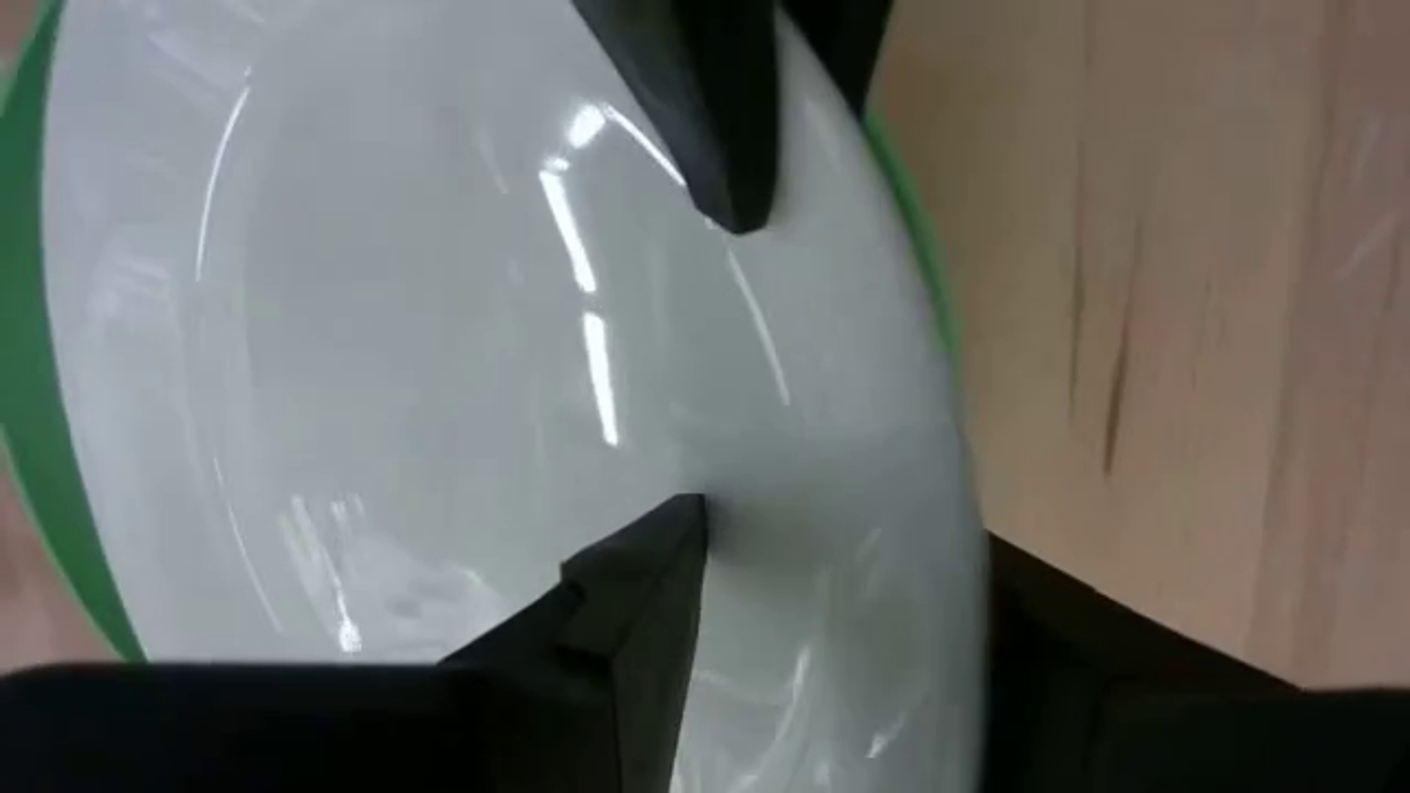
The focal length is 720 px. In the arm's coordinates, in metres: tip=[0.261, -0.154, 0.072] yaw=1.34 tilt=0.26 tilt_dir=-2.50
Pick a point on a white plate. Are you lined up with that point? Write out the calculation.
White plate: pixel (424, 340)
Spot straight below the gripper: (777, 528)
Gap right in the image ≈ -0.066 m
Gap up in the image ≈ 0.027 m
Image right, in the arm's axes = (cos(yaw), sin(yaw)) = (cos(1.34), sin(1.34)) = (0.229, 0.973)
Image up, in the arm's axes = (-sin(yaw), cos(yaw)) = (-0.973, 0.229)
Move = gap right × image right + gap up × image up = -0.066 × (0.229, 0.973) + 0.027 × (-0.973, 0.229) = (-0.041, -0.058) m
New position = tip + move = (0.261, -0.154) + (-0.041, -0.058) = (0.220, -0.212) m
Distance to move = √((-0.041)² + (-0.058)²) = 0.071 m
Lined up (within 0.02 m)? 0.071 ≥ 0.02, so no
